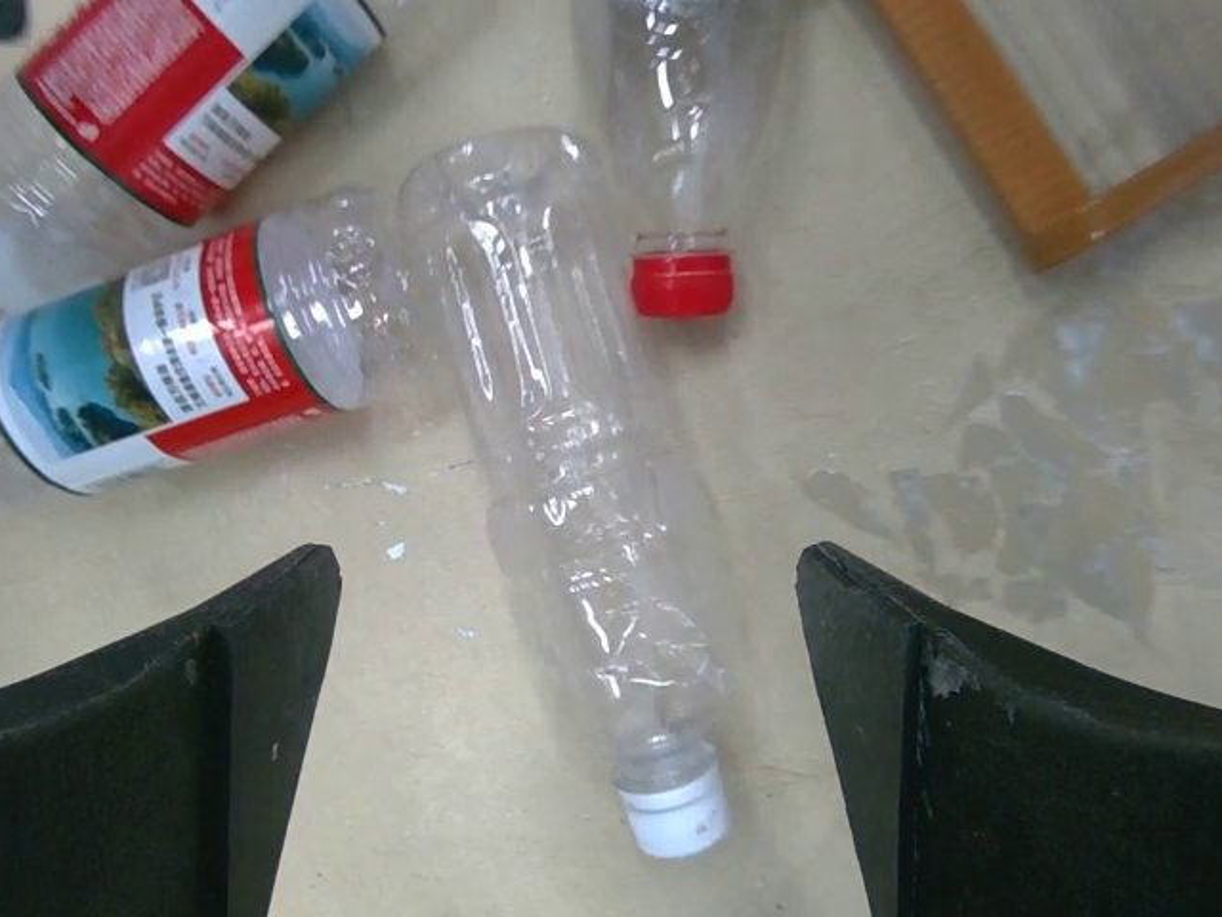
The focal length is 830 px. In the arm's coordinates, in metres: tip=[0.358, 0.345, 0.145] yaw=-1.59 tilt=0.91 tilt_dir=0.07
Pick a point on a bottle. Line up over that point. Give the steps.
Bottle: pixel (602, 533)
Going straight down, the gripper lands at: (606, 525)
Gap right in the image: about -0.001 m
Gap up in the image: about -0.003 m
Image right, in the arm's axes = (cos(yaw), sin(yaw)) = (cos(-1.59), sin(-1.59)) = (-0.019, -1.000)
Image up, in the arm's axes = (-sin(yaw), cos(yaw)) = (1.000, -0.019)
Move = gap right * image right + gap up * image up = -0.001 * (-0.019, -1.000) + (-0.003) * (1.000, -0.019) = (-0.003, 0.001) m
New position = tip + move = (0.358, 0.345) + (-0.003, 0.001) = (0.355, 0.346) m
Length of the move = sqrt((-0.003)^2 + 0.001^2) = 0.003 m
Lined up before moving (within 0.02 m)? 0.003 < 0.02, so yes
